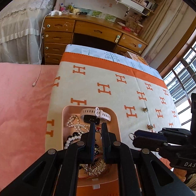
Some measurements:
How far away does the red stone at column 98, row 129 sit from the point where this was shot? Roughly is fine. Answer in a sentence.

The camera is 23 centimeters from the red stone at column 98, row 129.

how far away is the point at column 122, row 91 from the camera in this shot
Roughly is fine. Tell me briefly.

Approximately 34 centimeters.

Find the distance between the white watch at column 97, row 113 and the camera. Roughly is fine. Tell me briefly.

Depth: 20 centimeters.

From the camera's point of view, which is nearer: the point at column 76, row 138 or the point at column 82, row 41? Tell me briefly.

Closer: the point at column 76, row 138

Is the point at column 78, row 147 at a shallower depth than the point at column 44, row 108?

yep

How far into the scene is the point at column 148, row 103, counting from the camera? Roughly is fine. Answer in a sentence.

That's 36 centimeters.

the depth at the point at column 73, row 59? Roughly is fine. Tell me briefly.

Maybe 36 centimeters.

